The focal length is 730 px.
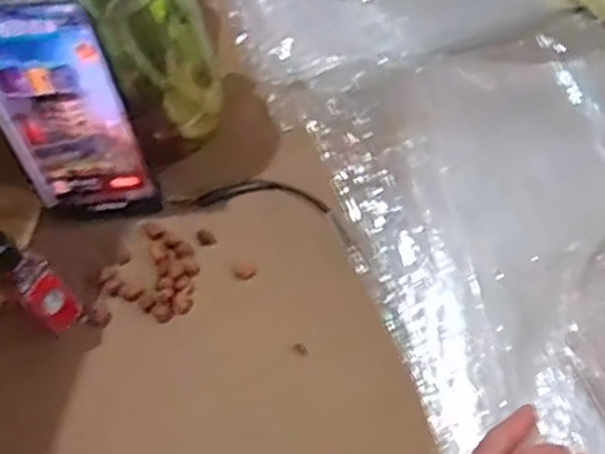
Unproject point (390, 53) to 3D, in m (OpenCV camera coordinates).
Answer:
(0.075, -0.142, 0.617)

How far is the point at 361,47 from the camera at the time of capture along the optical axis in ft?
2.02

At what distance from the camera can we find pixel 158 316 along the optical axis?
0.51m

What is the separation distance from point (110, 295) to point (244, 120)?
0.554ft

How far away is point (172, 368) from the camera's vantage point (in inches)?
19.75

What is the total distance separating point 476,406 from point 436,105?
0.726ft

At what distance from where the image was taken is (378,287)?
48.4 cm

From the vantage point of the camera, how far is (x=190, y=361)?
50.4cm

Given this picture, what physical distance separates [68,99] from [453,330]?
10.74 inches

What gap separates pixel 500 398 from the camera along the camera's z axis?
0.43 m

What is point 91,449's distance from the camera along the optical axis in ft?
1.57

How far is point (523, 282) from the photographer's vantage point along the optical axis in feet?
1.49

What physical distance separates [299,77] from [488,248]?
8.76 inches

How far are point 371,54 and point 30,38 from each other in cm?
26.0

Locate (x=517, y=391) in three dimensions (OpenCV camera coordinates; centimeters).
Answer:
(13.2, 10.1, 42.9)

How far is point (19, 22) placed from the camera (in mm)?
454

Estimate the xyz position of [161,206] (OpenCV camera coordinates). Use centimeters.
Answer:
(-9.4, -1.2, 55.5)

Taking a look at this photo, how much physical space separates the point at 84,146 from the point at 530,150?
11.81 inches
